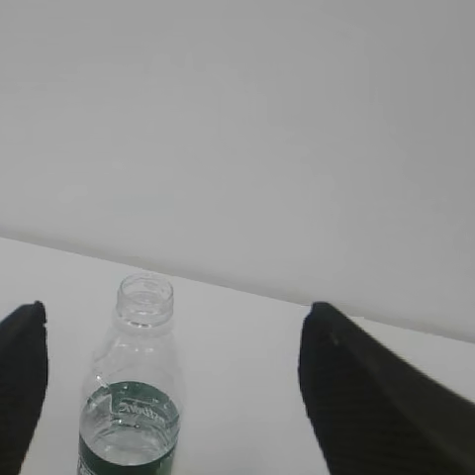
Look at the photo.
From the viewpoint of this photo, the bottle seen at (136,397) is 25.8 cm away.
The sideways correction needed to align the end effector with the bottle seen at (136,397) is 1.7 cm to the left.
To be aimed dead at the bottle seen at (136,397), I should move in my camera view down.
